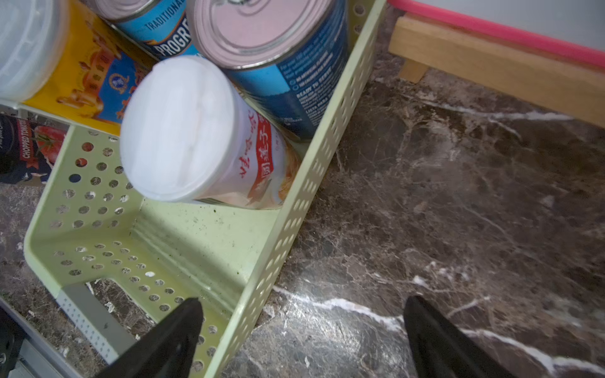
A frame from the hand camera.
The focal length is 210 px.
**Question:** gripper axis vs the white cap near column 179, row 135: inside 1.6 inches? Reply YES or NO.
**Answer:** NO

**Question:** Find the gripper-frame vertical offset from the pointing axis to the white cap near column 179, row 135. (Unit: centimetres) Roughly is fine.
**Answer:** Up 7 centimetres

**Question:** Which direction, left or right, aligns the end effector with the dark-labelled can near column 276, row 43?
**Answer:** Left

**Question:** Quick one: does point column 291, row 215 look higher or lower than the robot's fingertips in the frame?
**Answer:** Higher

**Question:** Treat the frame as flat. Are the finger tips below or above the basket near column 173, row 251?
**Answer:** Below

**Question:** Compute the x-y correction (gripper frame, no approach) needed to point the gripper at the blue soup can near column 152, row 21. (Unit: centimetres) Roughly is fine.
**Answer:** Left 10 centimetres / up 12 centimetres

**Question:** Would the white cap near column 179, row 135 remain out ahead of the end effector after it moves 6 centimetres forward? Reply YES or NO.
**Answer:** NO

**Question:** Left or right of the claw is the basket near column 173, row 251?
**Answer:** Left

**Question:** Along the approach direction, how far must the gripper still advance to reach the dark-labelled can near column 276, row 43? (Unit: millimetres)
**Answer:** About 56 millimetres

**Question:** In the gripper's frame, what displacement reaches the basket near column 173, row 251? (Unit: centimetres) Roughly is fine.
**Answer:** Left 15 centimetres / down 8 centimetres / forward 12 centimetres

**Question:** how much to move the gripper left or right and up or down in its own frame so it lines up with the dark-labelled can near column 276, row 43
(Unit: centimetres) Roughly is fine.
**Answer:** Left 1 centimetre / up 10 centimetres

